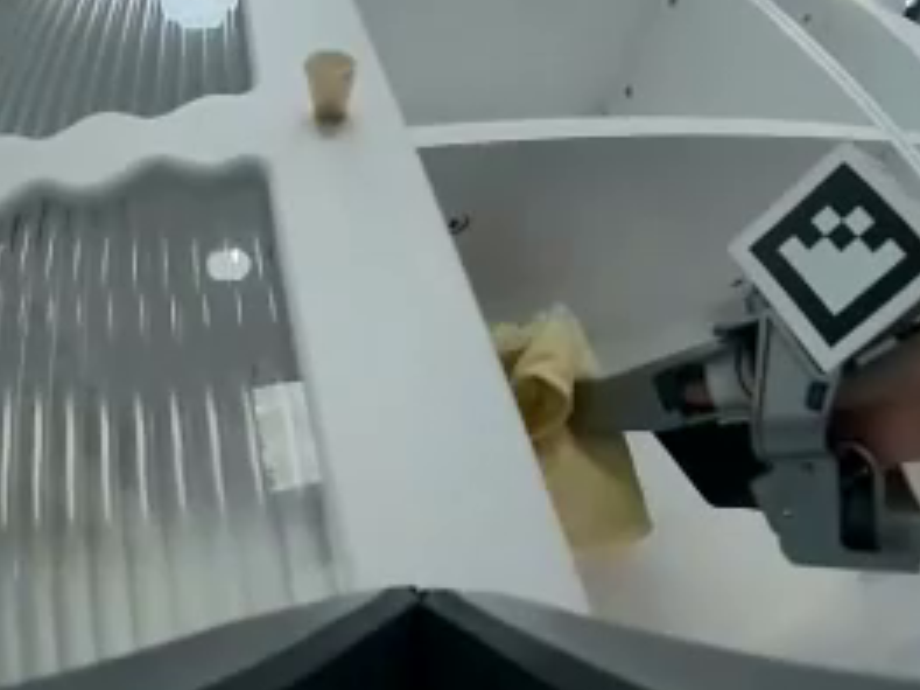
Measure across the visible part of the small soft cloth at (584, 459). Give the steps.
True size ≈ 13.5 cm
Endpoints: (534, 320), (615, 544)
Size in pixels = √((615 − 534)² + (544 − 320)²) = 238 px
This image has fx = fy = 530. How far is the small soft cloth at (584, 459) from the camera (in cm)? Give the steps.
Depth = focal length × true size ÷ size in pixels = 530 × 13.5 ÷ 238 = 30.1 cm
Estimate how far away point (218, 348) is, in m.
0.157
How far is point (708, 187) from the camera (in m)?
0.306
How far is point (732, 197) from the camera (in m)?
0.325
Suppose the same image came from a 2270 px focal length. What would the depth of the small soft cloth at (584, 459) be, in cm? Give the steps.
Depth = focal length × true size ÷ size in pixels = 2270 × 13.5 ÷ 238 = 128.8 cm
